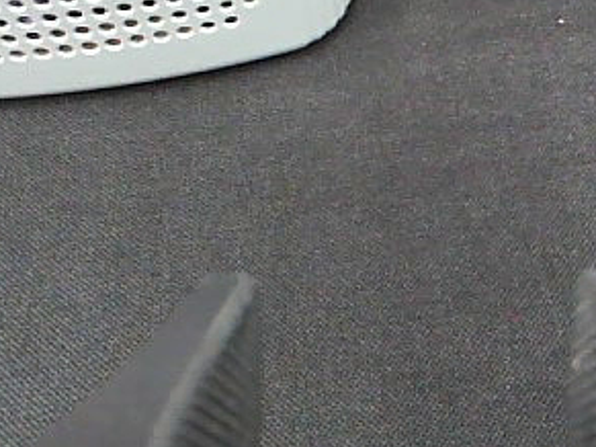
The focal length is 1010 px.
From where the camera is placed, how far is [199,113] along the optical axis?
45.9 centimetres

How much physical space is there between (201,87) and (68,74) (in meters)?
0.058

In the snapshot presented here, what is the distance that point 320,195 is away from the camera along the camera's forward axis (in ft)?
1.400

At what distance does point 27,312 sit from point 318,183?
0.123 metres

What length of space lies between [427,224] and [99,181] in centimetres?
14.2

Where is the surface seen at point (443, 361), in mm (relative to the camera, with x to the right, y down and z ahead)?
(54, 51, 380)

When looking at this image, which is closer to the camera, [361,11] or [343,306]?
[343,306]

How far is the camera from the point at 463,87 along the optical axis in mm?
447

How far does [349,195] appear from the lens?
0.425 meters

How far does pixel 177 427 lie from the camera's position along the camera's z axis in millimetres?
98

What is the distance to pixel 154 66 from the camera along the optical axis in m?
0.458

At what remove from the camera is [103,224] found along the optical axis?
43.5cm

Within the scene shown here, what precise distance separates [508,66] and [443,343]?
5.45 inches

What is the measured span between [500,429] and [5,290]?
20.1cm

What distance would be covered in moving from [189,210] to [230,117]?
0.049m

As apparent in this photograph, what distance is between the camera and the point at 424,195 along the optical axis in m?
0.419

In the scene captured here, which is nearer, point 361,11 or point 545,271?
point 545,271

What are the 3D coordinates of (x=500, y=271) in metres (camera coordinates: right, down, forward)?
(0.079, 0.019, 0.395)

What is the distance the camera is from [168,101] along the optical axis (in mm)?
465

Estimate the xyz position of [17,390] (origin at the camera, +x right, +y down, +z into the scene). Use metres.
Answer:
(-0.101, 0.059, 0.399)
